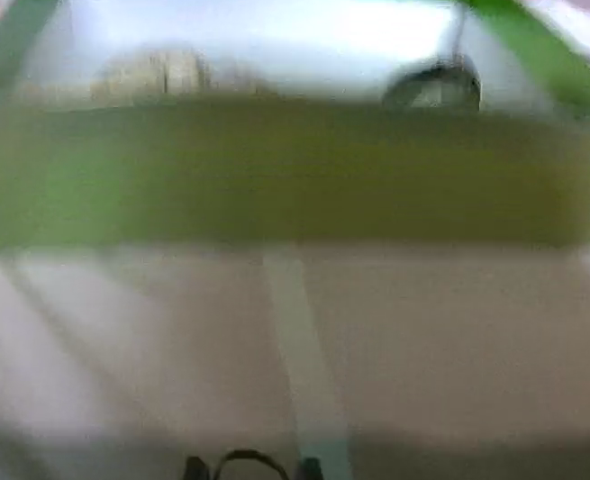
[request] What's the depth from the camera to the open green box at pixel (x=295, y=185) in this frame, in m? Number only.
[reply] 0.197
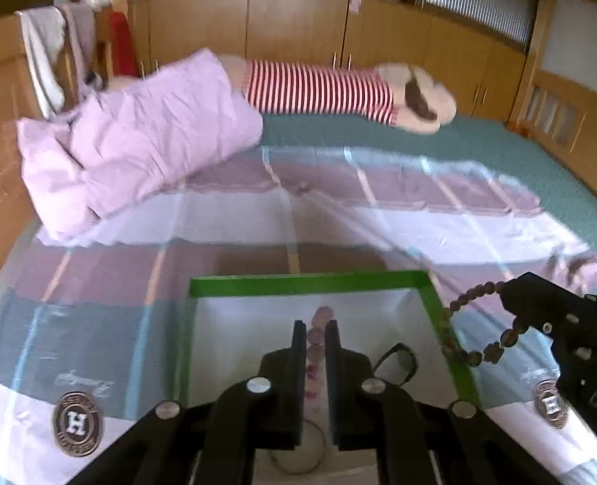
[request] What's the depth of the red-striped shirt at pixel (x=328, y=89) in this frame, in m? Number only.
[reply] 0.889
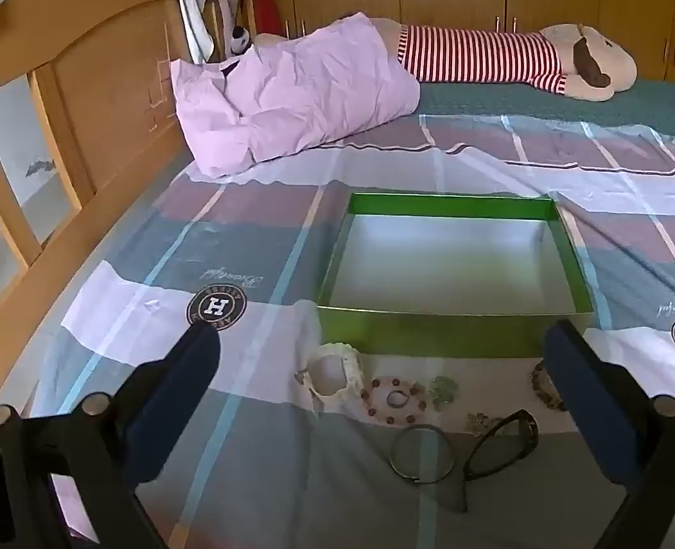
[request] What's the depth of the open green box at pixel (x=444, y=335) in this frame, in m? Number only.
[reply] 0.374
